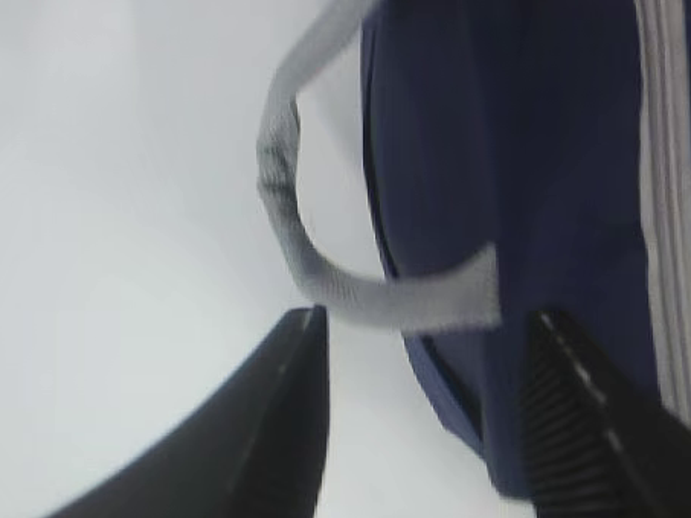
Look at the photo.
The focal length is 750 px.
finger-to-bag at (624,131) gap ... 91 mm.
